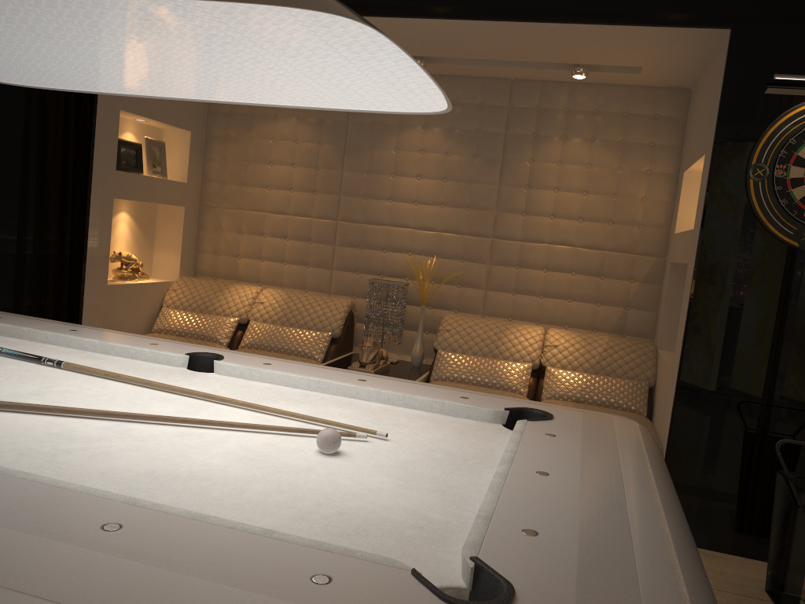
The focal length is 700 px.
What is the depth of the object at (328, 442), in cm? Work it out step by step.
Edge pixels: (328, 427), (328, 454)
Actual span ≈ 6.1 cm
Span in the image = 454 − 427 = 27 px
Depth = focal length × actual span / span in the image = 700 × 6.1 / 27 = 158.1 cm
